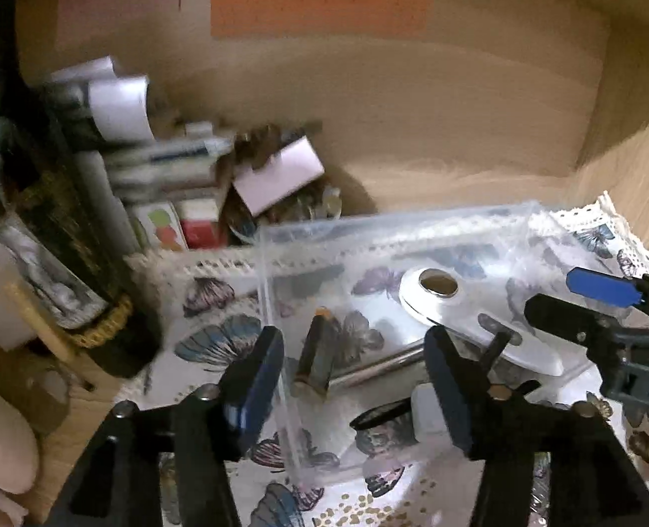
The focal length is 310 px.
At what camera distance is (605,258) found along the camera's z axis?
11.17 inches

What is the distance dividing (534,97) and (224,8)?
0.374 m

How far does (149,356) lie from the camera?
200 mm

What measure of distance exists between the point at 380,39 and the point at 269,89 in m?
0.118

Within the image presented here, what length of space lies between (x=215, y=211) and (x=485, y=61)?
0.320 m

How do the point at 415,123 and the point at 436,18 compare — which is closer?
the point at 436,18

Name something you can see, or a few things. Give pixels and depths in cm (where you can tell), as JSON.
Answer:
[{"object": "orange cap", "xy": [321, 312]}, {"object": "clear plastic box", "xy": [404, 226]}, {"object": "dark wine bottle", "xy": [39, 232]}, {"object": "metal rod", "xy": [380, 369], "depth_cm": 19.3}]

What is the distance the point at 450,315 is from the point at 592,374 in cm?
15.6

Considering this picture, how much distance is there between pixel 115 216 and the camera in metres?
0.173

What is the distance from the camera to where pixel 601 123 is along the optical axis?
0.281 metres

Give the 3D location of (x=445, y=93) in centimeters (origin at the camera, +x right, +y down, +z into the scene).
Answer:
(12.9, -18.7, 27.9)

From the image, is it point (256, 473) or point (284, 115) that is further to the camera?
point (284, 115)

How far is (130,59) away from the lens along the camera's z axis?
199 millimetres

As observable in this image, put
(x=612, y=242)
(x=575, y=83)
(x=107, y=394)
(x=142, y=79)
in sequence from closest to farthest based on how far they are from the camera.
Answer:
1. (x=142, y=79)
2. (x=107, y=394)
3. (x=575, y=83)
4. (x=612, y=242)

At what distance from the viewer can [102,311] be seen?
0.519ft

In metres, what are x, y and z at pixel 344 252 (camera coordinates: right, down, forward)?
(0.018, -0.010, 0.281)

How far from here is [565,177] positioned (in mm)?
377

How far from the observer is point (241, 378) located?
0.282 feet
